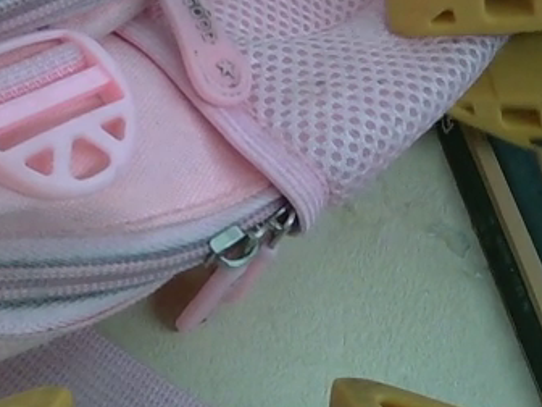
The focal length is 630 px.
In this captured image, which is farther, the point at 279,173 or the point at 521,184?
the point at 521,184

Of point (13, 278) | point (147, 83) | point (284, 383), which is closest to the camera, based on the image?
point (13, 278)

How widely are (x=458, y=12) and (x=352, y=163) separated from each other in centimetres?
4.1

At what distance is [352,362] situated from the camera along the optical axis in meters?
0.167

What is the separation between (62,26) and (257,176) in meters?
0.049

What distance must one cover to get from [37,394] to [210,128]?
0.065m

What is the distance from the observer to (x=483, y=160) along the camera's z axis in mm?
205

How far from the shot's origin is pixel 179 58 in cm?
13.1

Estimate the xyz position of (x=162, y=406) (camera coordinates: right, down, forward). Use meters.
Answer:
(-0.025, 0.046, 0.143)

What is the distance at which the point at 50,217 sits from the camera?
0.349 ft

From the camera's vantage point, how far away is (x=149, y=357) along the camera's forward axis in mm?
147

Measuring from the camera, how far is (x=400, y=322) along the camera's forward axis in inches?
7.04

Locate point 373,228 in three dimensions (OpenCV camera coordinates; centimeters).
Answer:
(3.0, 0.7, 19.2)

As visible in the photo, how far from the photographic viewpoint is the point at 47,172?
10.4 cm

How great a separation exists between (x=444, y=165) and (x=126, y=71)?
0.409ft

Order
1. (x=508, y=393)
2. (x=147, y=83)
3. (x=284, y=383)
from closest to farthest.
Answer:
(x=147, y=83) < (x=284, y=383) < (x=508, y=393)

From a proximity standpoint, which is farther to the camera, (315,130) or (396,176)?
(396,176)

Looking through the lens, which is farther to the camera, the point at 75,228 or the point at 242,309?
the point at 242,309

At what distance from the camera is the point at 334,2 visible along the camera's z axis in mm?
156

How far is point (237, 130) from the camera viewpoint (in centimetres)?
13.0

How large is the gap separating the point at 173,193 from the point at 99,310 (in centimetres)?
2.6

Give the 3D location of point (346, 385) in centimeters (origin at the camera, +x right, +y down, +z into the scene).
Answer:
(1.0, 2.5, 9.1)

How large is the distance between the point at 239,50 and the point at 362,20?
0.036 metres
